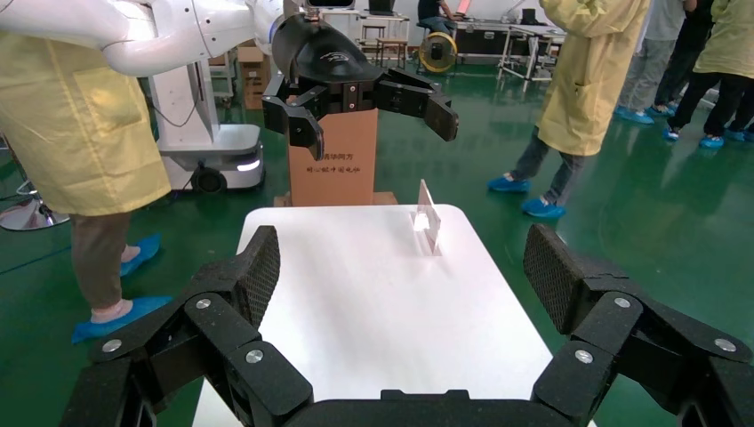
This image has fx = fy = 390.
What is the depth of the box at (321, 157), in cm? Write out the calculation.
Real size ≈ 35.6 cm
Edges: (288, 158), (375, 156)
Size in pixels = √((375 − 288)² + (158 − 156)²) = 87 px
Distance from the camera = focal length × real size ÷ size in pixels = 390 × 35.6 ÷ 87 = 159.6 cm
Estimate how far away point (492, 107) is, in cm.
391.5
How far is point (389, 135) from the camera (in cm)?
334.0
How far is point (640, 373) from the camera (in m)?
0.100
